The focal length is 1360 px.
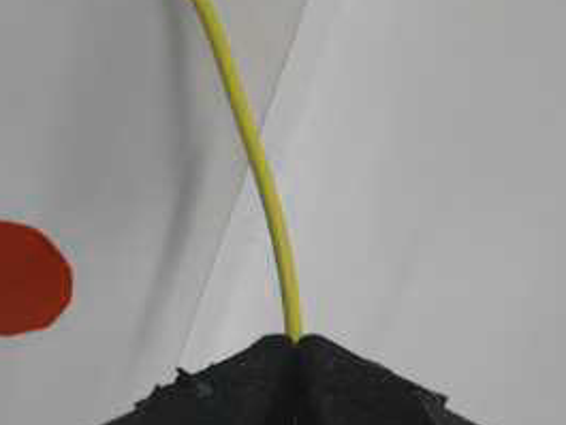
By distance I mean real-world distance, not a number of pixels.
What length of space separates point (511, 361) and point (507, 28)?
0.177 feet

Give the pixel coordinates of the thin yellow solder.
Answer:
(257, 159)

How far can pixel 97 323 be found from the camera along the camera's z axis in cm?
18.8

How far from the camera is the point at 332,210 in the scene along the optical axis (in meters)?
0.214

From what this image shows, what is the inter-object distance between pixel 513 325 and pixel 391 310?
0.020m

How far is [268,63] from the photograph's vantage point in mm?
177

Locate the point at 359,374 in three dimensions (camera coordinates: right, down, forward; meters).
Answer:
(0.008, 0.017, 0.138)

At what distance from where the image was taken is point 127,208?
0.183 m

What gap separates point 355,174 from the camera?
8.39 inches

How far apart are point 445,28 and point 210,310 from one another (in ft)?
0.184

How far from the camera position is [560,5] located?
0.211 metres

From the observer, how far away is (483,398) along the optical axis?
223 millimetres

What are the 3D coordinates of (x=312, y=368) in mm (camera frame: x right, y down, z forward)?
(3, 17, 145)

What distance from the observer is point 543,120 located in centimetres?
21.4

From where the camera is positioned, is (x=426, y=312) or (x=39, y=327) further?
(x=426, y=312)

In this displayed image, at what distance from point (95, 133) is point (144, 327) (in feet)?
0.094
